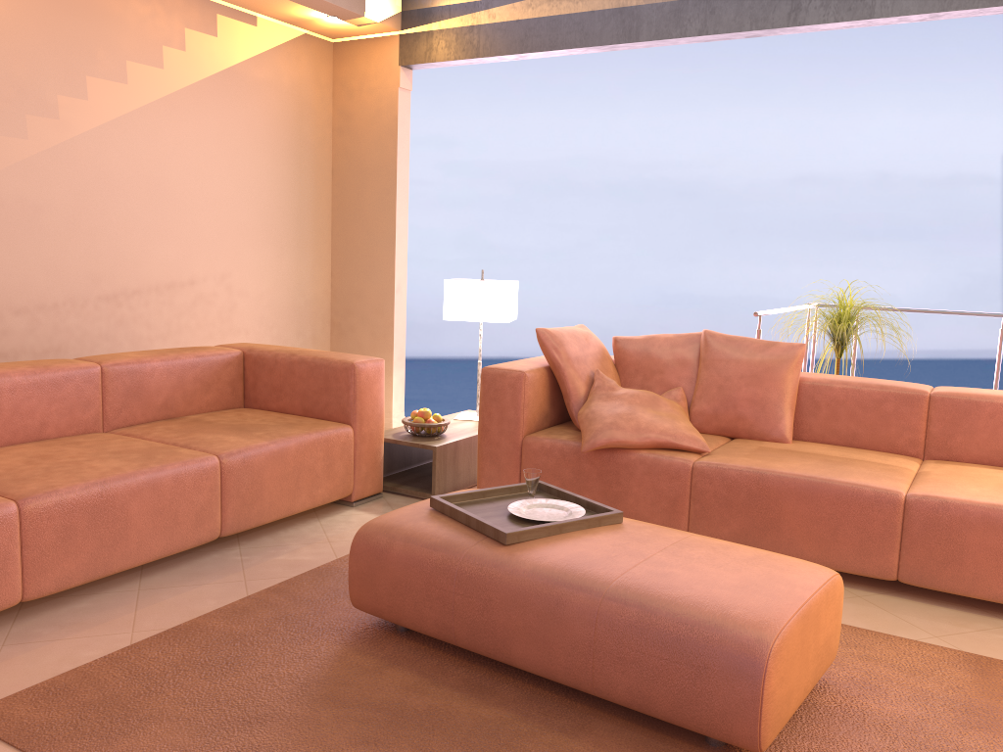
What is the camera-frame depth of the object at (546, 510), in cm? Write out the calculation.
Opposite edges: (507, 509), (585, 509)
True span parallel to the image plane ≈ 23.8 cm
Span in the image = 585 - 507 = 78 px
Focal length ≈ 870 px
Depth = focal length * true span / span in the image = 870 * 23.8 / 78 = 265.5 cm
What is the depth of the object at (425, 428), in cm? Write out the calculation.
Opposite edges: (401, 421), (449, 425)
True span parallel to the image plane ≈ 23.4 cm
Span in the image = sqrt((449 - 401)^2 + (425 - 421)^2) = 48 px
Depth = focal length * true span / span in the image = 870 * 23.4 / 48 = 424.1 cm
